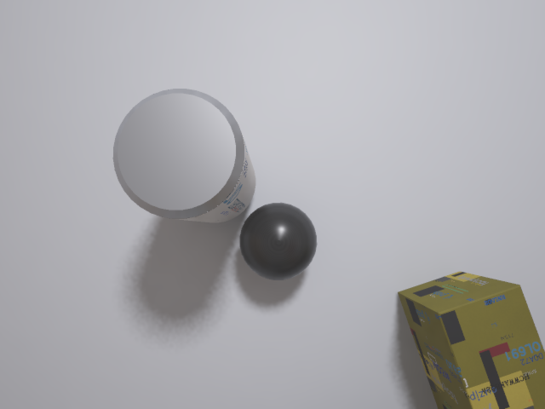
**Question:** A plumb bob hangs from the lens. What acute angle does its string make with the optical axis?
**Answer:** About 4°.

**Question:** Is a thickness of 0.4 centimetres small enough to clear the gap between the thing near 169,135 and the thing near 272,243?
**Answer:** Yes.

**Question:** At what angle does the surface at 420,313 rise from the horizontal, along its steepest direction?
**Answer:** About 90°.

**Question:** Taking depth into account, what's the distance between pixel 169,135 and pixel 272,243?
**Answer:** About 9.9 centimetres.

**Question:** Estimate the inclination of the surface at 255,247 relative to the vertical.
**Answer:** About 55°.

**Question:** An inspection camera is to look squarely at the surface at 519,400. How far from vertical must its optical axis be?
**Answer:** About 0°.

